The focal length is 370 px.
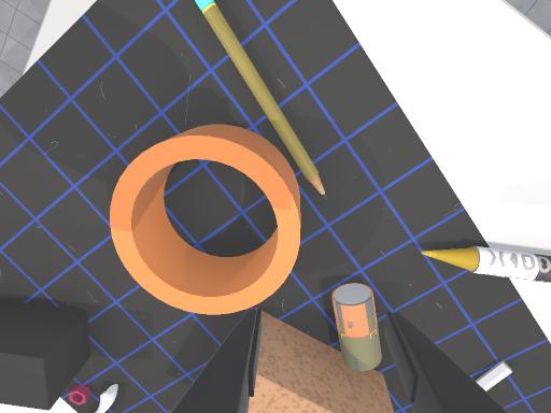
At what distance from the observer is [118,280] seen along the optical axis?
0.848ft

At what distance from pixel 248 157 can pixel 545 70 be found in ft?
0.549

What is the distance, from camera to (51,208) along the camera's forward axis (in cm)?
24.4

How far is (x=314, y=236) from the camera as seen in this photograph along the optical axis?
0.238 metres

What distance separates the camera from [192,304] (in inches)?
8.04

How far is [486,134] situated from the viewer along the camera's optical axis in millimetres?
212

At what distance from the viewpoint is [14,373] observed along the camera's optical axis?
22.6 cm

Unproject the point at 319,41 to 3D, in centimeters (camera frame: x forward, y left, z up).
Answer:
(20.2, -2.4, 9.0)

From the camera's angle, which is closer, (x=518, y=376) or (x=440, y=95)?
(x=440, y=95)

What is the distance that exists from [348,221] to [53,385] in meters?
0.214

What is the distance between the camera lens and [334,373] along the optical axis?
0.787 ft

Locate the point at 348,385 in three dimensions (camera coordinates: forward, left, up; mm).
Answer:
(237, -46, -114)

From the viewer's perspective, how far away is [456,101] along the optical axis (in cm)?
20.7

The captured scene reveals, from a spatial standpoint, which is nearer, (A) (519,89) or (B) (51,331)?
(A) (519,89)

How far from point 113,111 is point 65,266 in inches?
4.56

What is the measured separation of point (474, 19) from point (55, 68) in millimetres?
233

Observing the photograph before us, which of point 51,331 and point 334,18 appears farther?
point 51,331
